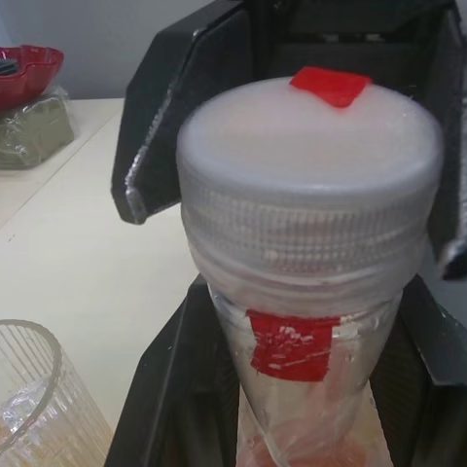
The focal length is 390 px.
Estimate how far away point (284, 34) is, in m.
0.08
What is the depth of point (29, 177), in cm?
45.7
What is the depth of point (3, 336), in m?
0.16
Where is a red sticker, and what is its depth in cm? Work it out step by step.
Pixel: (337, 88)
Opposite edges: (291, 81), (360, 93)
Span in pixels = √((360 - 291)² + (93 - 81)²) = 70 px
Real span ≈ 1.1 cm
Depth = focal length · real span / span in pixels = 390 · 1.1 / 70 = 6.1 cm
